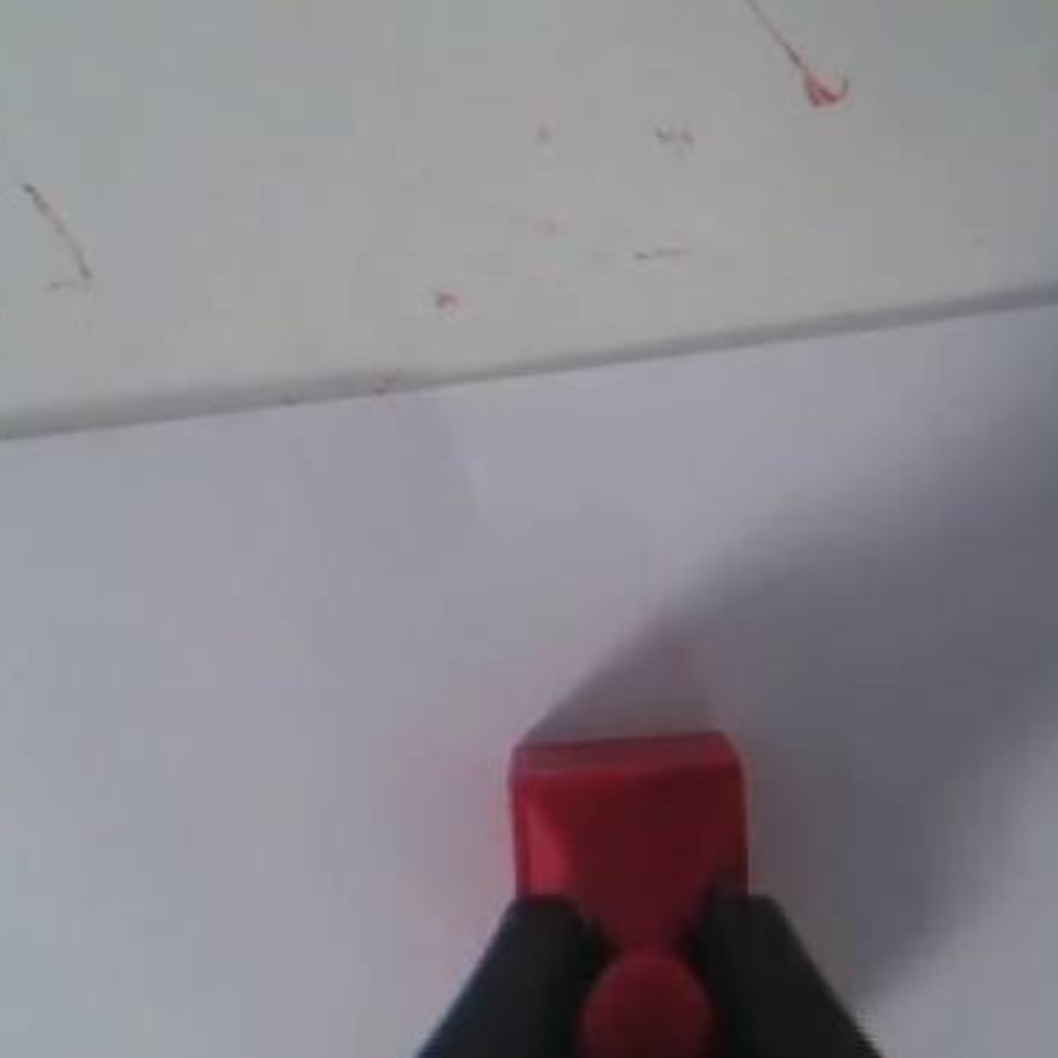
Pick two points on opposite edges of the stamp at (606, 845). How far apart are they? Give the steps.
Physical size ≈ 1.9 cm
Edge pixels: (515, 852), (747, 836)
Size in the image = √((747 - 515)² + (852 - 836)²) = 233 px
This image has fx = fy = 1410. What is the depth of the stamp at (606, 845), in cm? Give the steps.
Distance from the camera = focal length × physical size / size in the image = 1410 × 1.9 / 233 = 11.5 cm
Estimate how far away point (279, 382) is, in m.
0.122
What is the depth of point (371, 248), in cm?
12.1
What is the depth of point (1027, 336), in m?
0.126
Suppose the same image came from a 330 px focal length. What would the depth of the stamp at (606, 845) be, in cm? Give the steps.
Distance from the camera = focal length × physical size / size in the image = 330 × 1.9 / 233 = 2.7 cm
